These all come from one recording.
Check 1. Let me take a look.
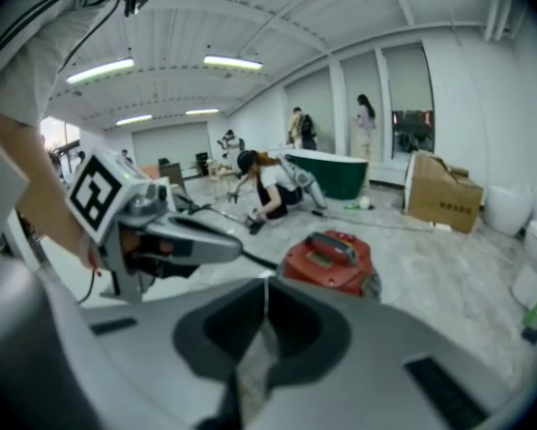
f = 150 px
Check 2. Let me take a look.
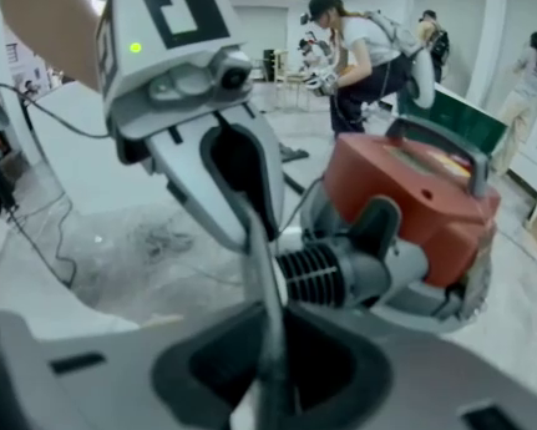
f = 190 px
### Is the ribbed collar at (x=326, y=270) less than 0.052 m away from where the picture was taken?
no

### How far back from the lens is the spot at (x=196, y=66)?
Its depth is about 0.10 m.

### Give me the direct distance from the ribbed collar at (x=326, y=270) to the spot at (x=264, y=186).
My estimate is 0.08 m.

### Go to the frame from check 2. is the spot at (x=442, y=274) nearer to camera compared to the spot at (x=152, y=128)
no

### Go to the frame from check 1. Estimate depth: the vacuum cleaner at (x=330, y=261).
Roughly 0.33 m from the viewpoint.

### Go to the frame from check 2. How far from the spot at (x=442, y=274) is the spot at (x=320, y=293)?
Best guess: 0.12 m.

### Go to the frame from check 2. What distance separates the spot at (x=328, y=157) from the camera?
The spot at (x=328, y=157) sits about 1.13 m away.

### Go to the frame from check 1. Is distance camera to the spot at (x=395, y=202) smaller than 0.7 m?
no

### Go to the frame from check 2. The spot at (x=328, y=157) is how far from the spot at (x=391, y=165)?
That's roughly 1.07 m.

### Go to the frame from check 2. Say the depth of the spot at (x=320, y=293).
It's 0.12 m away.

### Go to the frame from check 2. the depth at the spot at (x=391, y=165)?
I'd say 0.15 m.

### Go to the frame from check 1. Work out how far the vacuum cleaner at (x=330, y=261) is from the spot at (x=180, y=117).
It's about 7.41 m.

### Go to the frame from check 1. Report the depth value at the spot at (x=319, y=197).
Around 1.52 m.

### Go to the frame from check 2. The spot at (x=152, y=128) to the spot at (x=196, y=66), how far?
Just about 0.05 m.

